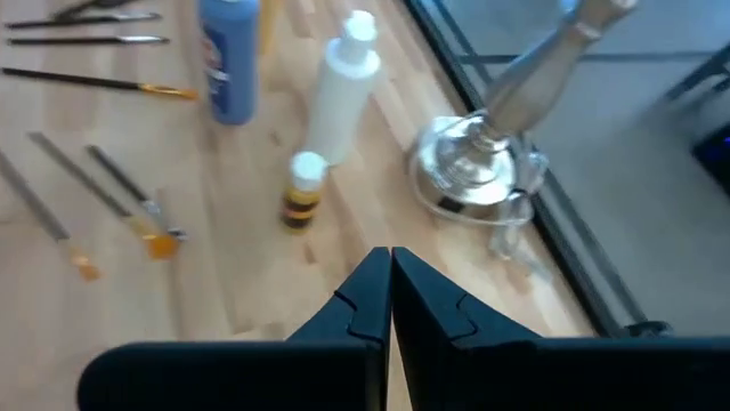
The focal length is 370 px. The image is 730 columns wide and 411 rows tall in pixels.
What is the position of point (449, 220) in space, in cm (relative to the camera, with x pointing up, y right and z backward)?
(-2.0, 9.9, -42.7)

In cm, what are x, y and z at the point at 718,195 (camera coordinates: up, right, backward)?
(3.9, 194.3, -201.3)

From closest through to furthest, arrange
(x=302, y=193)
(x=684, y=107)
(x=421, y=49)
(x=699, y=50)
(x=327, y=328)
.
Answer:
1. (x=327, y=328)
2. (x=302, y=193)
3. (x=421, y=49)
4. (x=684, y=107)
5. (x=699, y=50)

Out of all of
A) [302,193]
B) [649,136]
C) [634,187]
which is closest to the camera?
[302,193]

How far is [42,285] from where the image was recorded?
29.1 cm

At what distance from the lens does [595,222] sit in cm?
168.7

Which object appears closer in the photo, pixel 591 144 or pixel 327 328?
pixel 327 328

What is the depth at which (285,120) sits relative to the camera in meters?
0.436

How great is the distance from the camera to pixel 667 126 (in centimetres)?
223.3

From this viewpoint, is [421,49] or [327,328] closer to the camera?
[327,328]

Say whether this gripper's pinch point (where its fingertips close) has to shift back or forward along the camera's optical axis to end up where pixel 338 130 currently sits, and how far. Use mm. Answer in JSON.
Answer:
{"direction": "forward", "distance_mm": 259}

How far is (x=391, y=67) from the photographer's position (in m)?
0.533

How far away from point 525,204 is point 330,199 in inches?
8.71

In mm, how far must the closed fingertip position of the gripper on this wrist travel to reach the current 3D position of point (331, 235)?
274

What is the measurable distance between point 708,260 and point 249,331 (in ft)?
7.402

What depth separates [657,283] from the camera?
62.87 inches

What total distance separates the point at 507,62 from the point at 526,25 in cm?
49.6

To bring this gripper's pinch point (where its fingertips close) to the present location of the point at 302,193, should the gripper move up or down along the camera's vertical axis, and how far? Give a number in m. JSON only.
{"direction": "up", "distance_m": 0.026}

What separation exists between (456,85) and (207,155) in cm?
36.0

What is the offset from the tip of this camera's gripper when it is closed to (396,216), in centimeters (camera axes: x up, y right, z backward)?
(0.4, 2.6, -30.3)

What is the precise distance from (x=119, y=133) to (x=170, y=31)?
0.539 feet

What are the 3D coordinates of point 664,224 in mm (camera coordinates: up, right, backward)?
(-104, 1472, -1796)

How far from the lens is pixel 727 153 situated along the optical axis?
2.005 meters

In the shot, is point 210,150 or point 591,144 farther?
point 591,144

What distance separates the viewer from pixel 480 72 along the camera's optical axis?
6.662 ft

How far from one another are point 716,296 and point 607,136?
0.906 meters

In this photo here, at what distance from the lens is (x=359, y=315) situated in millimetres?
66
